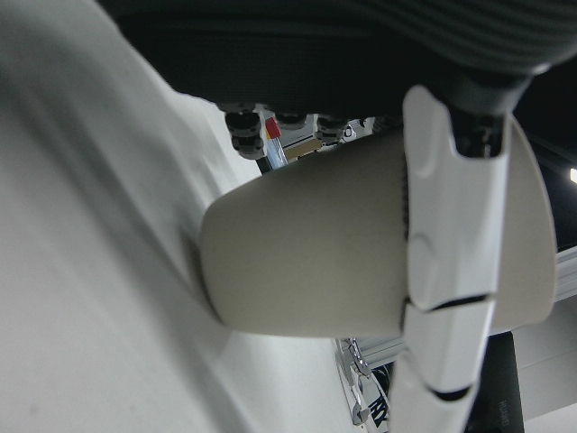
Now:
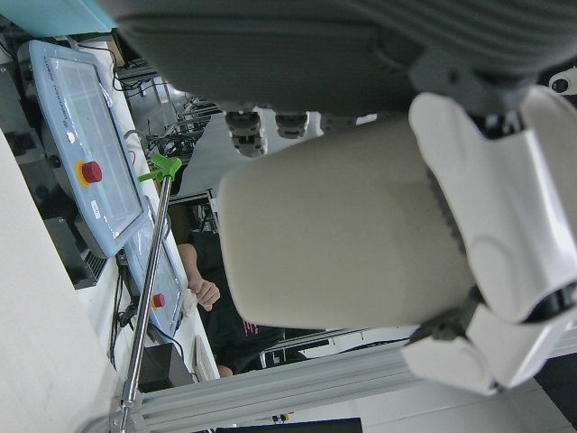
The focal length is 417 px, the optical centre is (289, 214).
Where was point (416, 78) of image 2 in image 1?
on the gripper
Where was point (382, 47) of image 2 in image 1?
on the gripper
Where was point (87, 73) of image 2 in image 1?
hidden
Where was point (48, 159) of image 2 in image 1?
hidden
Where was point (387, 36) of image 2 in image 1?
on the gripper
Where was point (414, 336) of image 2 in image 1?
on the gripper
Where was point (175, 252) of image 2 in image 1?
hidden
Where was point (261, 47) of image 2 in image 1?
on the gripper
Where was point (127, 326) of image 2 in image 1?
hidden
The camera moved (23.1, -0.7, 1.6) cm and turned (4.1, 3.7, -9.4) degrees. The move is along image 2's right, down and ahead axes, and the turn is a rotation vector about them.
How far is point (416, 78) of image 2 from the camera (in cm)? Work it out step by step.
In image 1: it moves with the camera, so can't triangulate
Depth ≈ 7.7 cm
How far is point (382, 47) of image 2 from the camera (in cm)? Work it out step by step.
In image 1: it moves with the camera, so can't triangulate
Depth ≈ 7.7 cm
